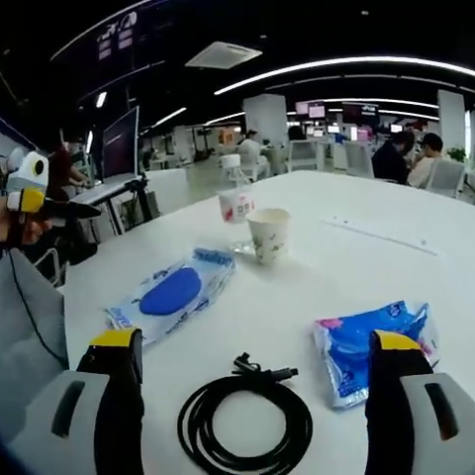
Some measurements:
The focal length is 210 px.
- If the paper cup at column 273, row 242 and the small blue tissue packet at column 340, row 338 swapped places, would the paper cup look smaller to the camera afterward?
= no
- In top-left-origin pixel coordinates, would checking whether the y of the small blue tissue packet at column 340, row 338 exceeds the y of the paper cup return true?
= yes
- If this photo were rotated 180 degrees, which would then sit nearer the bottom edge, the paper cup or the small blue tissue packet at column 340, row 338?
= the paper cup
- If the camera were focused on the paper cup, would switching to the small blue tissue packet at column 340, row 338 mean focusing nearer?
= yes
